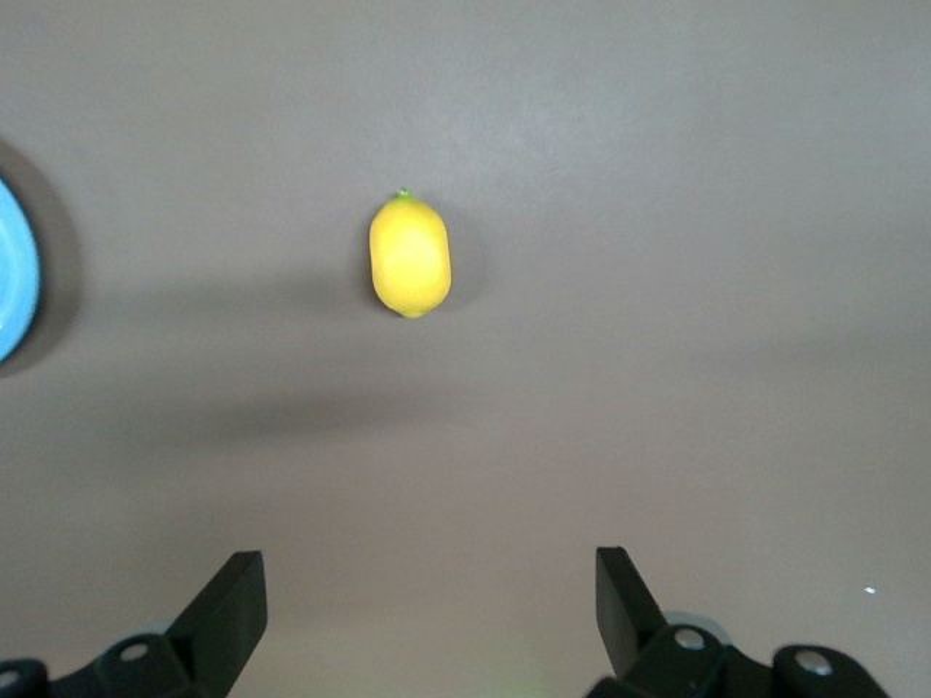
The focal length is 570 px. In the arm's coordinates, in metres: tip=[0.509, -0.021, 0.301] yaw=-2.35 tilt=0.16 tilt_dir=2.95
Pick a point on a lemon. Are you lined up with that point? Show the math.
Lemon: at (409, 246)
Where the gripper would land: (417, 332)
Error right in the image ≈ -0.004 m
Error up in the image ≈ 0.073 m
Image right, in the arm's axes = (cos(yaw), sin(yaw)) = (cos(-2.35), sin(-2.35)) = (-0.703, -0.711)
Image up, in the arm's axes = (-sin(yaw), cos(yaw)) = (0.711, -0.703)
Move = error right · image right + error up · image up = -0.004 · (-0.703, -0.711) + 0.073 · (0.711, -0.703) = (0.055, -0.048) m
Goal = tip + move = (0.509, -0.021) + (0.055, -0.048) = (0.564, -0.069) m
Distance to move = √(0.055² + (-0.048)²) = 0.073 m
Lined up (within 0.02 m)? 0.073 ≥ 0.02, so no
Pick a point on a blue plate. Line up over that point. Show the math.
Blue plate: at (21, 279)
Where the gripper would land: (417, 332)
Error right in the image ≈ -0.285 m
Error up in the image ≈ 0.054 m
Image right, in the arm's axes = (cos(yaw), sin(yaw)) = (cos(-2.35), sin(-2.35)) = (-0.703, -0.711)
Image up, in the arm's axes = (-sin(yaw), cos(yaw)) = (0.711, -0.703)
Move = error right · image right + error up · image up = -0.285 · (-0.703, -0.711) + 0.054 · (0.711, -0.703) = (0.239, 0.165) m
Goal = tip + move = (0.509, -0.021) + (0.239, 0.165) = (0.748, 0.144) m
Distance to move = √(0.239² + 0.165²) = 0.290 m
Lined up before moving (within 0.02 m)? 0.290 ≥ 0.02, so no
